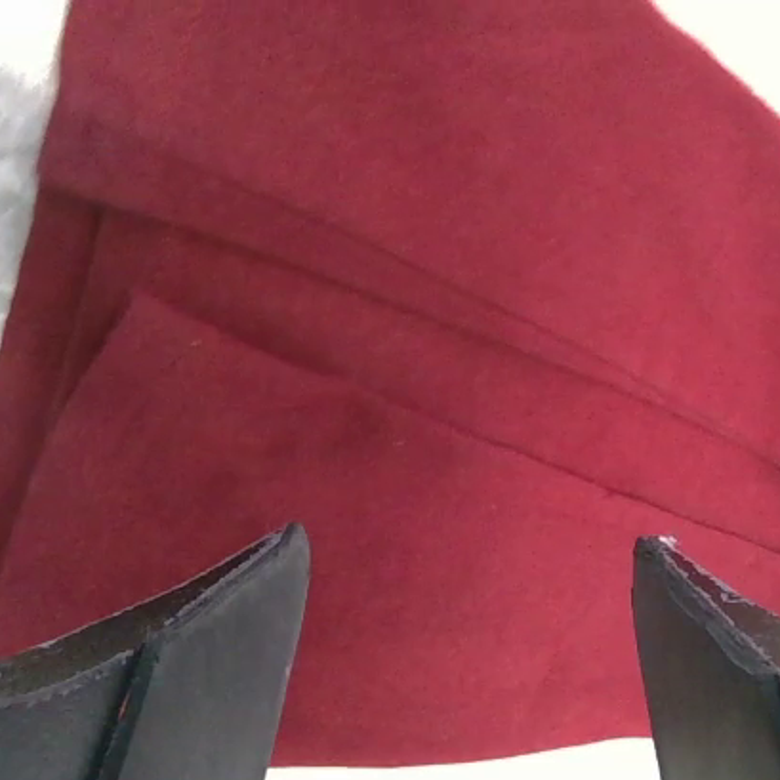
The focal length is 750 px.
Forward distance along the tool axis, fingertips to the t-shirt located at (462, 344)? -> approx. 8 cm
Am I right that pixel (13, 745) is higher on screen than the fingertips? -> no
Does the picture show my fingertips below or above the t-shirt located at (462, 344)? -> below
